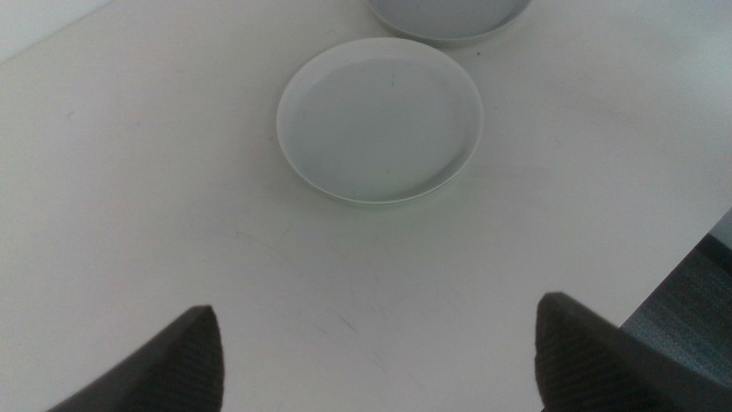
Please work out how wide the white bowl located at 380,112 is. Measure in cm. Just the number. 19.4
